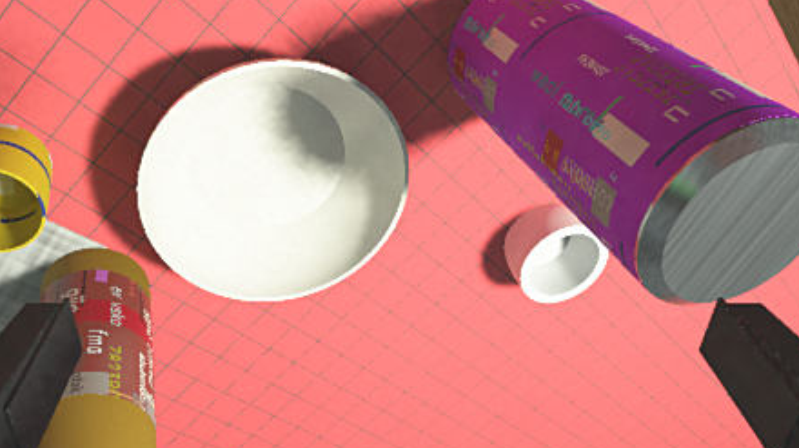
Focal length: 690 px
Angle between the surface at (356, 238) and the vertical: 26 degrees
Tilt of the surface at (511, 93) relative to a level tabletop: 90 degrees
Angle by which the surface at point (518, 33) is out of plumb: 0 degrees
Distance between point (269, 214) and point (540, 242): 4.7 inches
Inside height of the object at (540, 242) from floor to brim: 0.8 inches
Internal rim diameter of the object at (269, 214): 3.7 inches
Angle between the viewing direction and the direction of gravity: 38 degrees
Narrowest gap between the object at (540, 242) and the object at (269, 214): 2.8 inches
